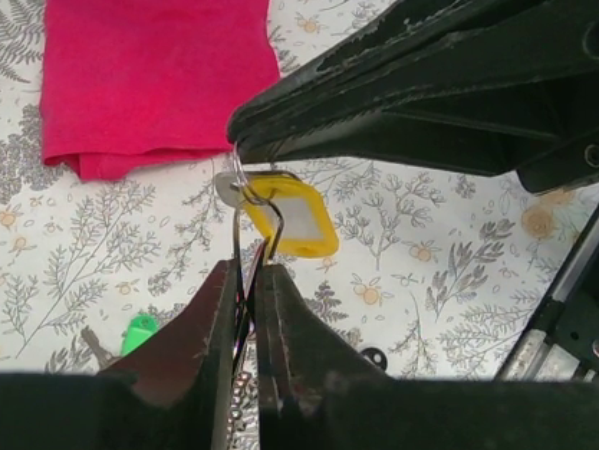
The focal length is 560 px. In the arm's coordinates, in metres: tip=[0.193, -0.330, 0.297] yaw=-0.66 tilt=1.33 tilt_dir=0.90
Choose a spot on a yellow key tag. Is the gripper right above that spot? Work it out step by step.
Yellow key tag: at (290, 213)
Going straight down, the gripper lands at: (233, 405)
Gap right in the picture ≈ 0.011 m
Gap up in the picture ≈ 0.015 m
Picture right, in the arm's axes = (cos(yaw), sin(yaw)) = (cos(-0.66), sin(-0.66)) = (0.790, -0.613)
Picture up, in the arm's axes = (-sin(yaw), cos(yaw)) = (0.613, 0.790)
Move = gap right * picture right + gap up * picture up = 0.011 * (0.790, -0.613) + 0.015 * (0.613, 0.790) = (0.018, 0.005) m
Goal = tip + move = (0.193, -0.330) + (0.018, 0.005) = (0.211, -0.325) m
Distance to move = sqrt(0.018^2 + 0.005^2) = 0.019 m
Lined up (within 0.02 m)? 0.019 < 0.02, so yes
